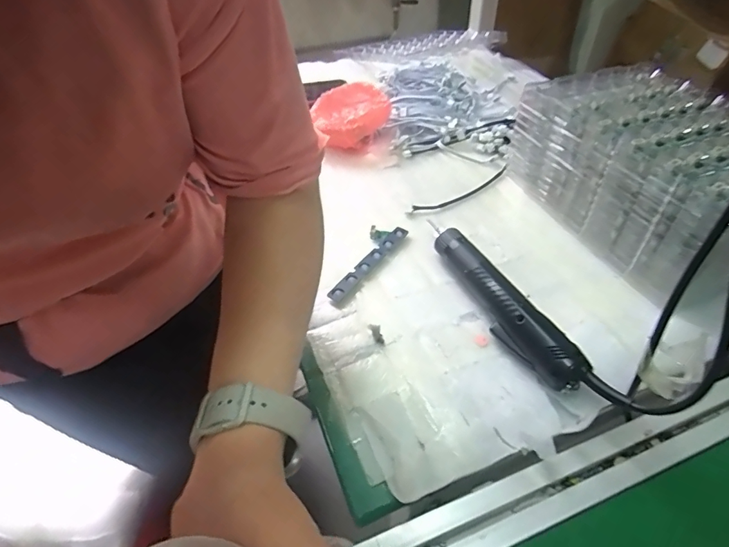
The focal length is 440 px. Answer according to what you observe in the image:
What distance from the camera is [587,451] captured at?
0.331 meters

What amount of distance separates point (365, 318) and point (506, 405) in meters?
0.152

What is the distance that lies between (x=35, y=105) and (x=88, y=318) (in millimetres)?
250

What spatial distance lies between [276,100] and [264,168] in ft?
0.155

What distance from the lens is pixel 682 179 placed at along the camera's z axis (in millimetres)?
376

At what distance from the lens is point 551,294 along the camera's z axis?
0.441 m

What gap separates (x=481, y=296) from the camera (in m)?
0.422

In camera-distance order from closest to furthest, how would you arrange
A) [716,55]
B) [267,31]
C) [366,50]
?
[267,31]
[366,50]
[716,55]

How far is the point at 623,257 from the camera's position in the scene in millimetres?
451

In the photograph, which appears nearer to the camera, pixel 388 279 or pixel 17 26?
pixel 17 26

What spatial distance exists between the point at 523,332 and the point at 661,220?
175mm

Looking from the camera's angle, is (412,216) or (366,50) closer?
(412,216)

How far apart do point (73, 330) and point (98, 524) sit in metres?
0.355

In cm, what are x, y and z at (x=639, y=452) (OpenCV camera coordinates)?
(21.8, 14.2, 33.3)

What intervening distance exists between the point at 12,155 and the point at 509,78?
804 millimetres

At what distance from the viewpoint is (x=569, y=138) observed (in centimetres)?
46.9

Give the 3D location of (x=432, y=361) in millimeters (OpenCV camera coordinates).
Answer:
(61, 79, 390)

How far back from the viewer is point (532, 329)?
0.368 meters

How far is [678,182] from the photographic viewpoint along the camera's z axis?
1.243 ft

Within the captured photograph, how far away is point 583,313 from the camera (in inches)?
16.24

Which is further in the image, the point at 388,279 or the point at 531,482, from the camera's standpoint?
the point at 388,279

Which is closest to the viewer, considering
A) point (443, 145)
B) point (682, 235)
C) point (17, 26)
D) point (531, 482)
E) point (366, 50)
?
point (17, 26)

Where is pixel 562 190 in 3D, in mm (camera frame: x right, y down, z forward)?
(236, -98, 509)
